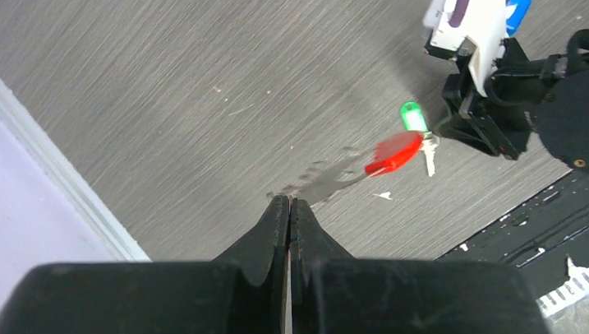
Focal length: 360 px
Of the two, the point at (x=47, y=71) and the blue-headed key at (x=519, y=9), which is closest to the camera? blue-headed key at (x=519, y=9)
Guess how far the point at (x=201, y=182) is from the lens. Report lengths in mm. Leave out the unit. 473
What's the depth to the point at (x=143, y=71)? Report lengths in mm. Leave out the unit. 459
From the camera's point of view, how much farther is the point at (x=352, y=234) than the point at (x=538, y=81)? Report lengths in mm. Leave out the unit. 192
